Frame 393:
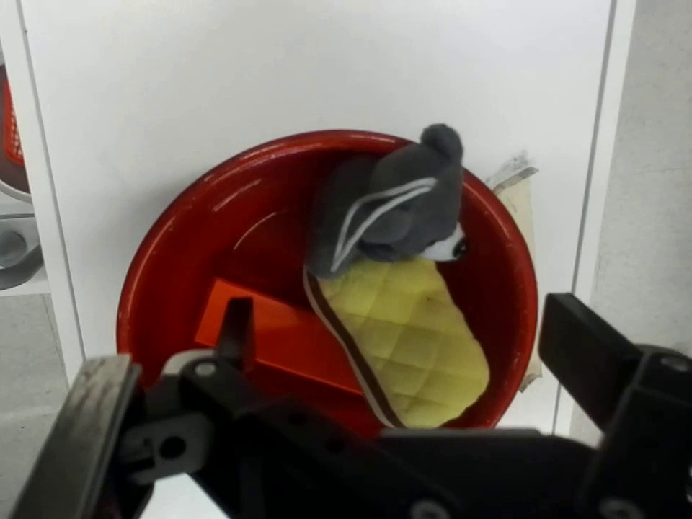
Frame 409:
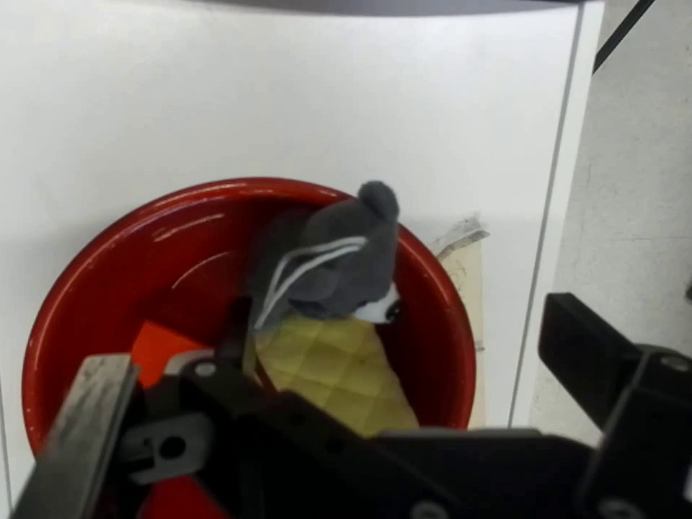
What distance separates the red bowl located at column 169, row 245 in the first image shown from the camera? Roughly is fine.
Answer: about 190 mm
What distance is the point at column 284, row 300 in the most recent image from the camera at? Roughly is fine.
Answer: about 164 mm
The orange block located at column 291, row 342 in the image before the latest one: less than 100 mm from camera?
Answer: no
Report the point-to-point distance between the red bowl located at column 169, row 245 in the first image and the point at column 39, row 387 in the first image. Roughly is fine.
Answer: about 1171 mm
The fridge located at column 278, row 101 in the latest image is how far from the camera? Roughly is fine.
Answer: about 213 mm
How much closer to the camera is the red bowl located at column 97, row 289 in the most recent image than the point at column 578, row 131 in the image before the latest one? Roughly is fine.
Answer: 65 mm
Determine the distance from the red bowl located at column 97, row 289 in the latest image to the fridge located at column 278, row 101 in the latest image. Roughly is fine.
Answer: about 102 mm
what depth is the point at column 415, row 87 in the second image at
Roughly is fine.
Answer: about 222 mm
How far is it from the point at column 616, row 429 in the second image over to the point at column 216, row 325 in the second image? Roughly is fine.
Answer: about 165 mm
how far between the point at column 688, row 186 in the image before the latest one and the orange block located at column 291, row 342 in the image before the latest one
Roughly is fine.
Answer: about 1369 mm
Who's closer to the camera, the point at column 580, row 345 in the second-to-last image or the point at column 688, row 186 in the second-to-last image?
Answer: the point at column 580, row 345 in the second-to-last image
